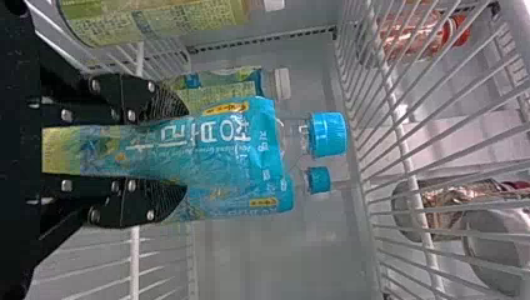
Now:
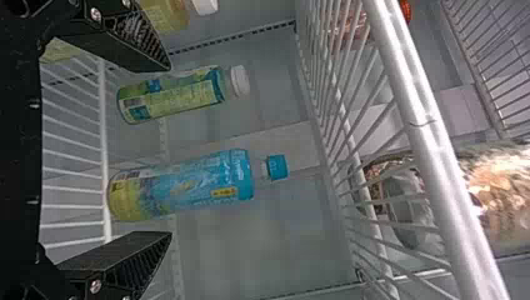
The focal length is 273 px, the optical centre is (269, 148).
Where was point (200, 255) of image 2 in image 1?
[217, 263]
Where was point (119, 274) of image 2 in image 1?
on the gripper
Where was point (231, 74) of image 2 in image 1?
[275, 76]
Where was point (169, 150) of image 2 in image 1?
hidden
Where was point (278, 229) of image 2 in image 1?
[301, 243]
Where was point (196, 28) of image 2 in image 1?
[234, 25]
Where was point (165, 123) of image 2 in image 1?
hidden
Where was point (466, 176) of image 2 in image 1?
out of view
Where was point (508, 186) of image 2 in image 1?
out of view
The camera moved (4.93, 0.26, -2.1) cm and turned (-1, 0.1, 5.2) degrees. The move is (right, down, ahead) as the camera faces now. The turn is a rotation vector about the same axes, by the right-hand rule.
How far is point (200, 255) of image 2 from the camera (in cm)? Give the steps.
Match in image 1: (217, 263)
Lens distortion: small
Corrected for the turn = (217, 263) rotated by (1, -0.1, -5.2) degrees = (227, 262)
Disparity in x = 227 - 200 = 27 px
Pixels from centre = 227 - 269 = -42 px
Depth = (focal length * move right - pixels from centre * move ahead) / disparity = (273 * 4.93 - (-42) * (-2.1)) / 27 = (1345.89 - 88.2) / 27 = 1257.69 / 27 = 46.6 cm
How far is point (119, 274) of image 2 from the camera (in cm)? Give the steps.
Match in image 1: it moves with the camera, so can't triangulate
Estimated depth ≈ 12.3 cm
